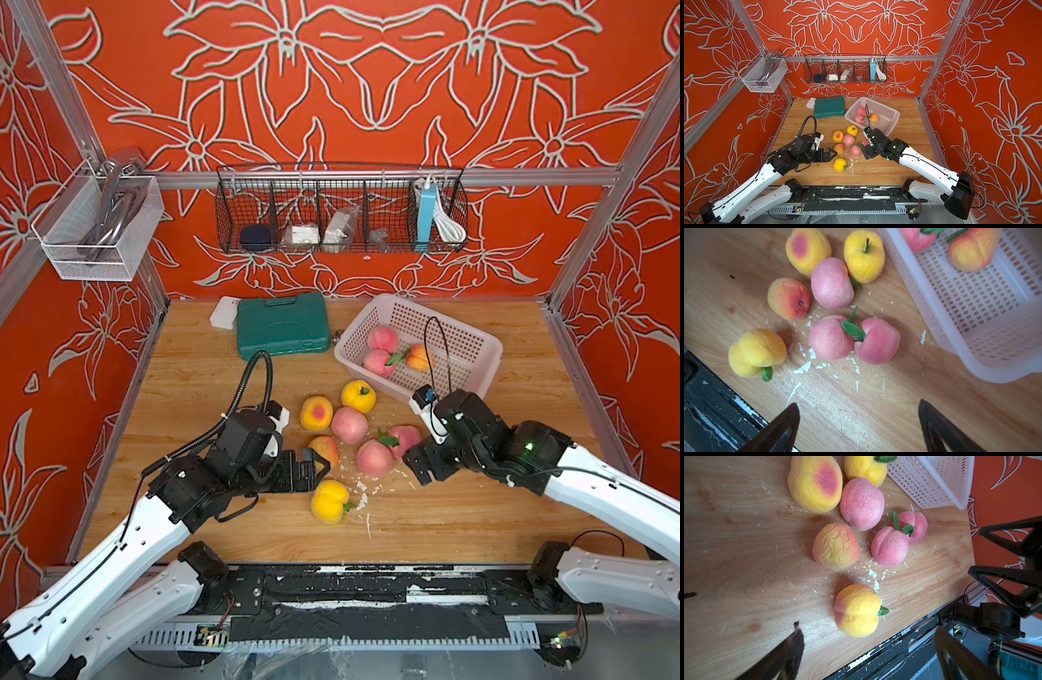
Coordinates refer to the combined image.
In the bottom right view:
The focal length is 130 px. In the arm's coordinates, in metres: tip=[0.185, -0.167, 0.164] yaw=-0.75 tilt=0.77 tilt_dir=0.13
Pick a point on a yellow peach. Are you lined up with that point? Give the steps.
Yellow peach: at (857, 610)
Where the gripper would land if lowered straight down: (821, 602)
Error right in the picture ≈ 0.035 m
Error up in the picture ≈ -0.003 m
Picture right, in the arm's axes = (cos(yaw), sin(yaw)) = (cos(-0.75), sin(-0.75)) = (0.732, -0.682)
Picture up, in the arm's axes = (-sin(yaw), cos(yaw)) = (0.682, 0.732)
Move = error right × picture right + error up × picture up = 0.035 × (0.732, -0.682) + (-0.003) × (0.682, 0.732) = (0.024, -0.026) m
Target = tip + move = (0.185, -0.167) + (0.024, -0.026) = (0.209, -0.193) m
Distance to move = √(0.024² + (-0.026)²) = 0.035 m
Lined up (within 0.02 m)? 0.035 ≥ 0.02, so no
